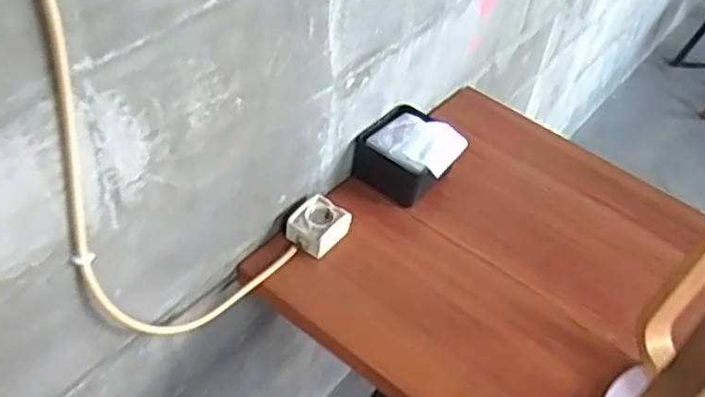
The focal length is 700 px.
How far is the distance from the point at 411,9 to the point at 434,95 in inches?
9.85

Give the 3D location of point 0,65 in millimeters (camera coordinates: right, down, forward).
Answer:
(-258, -98, 516)

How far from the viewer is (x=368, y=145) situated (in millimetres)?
1072

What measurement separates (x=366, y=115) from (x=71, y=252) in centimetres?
51.2

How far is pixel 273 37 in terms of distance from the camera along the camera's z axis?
77.4cm

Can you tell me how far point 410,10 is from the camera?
3.305 feet

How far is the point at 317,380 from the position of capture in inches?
59.10

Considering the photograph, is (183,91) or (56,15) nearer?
(56,15)

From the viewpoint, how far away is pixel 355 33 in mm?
905

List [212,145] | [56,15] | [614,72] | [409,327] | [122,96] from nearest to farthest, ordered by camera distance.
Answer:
[56,15], [122,96], [212,145], [409,327], [614,72]

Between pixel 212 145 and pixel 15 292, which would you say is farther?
pixel 212 145

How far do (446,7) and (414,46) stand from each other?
0.285 feet

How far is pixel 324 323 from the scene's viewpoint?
3.043 feet

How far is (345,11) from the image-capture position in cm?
86.0

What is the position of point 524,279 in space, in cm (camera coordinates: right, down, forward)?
(25.3, 11.9, 102.2)

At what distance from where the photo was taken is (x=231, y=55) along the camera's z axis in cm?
72.5

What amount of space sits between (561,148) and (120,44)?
86.3cm

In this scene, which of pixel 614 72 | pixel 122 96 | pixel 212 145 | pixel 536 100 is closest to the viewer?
pixel 122 96

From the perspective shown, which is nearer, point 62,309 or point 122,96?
point 122,96

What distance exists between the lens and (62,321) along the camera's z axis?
0.706 metres

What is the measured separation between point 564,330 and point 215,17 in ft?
1.967

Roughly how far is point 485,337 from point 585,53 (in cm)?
137.2

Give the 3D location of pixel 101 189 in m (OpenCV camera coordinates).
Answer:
(-0.236, -0.008, 0.658)
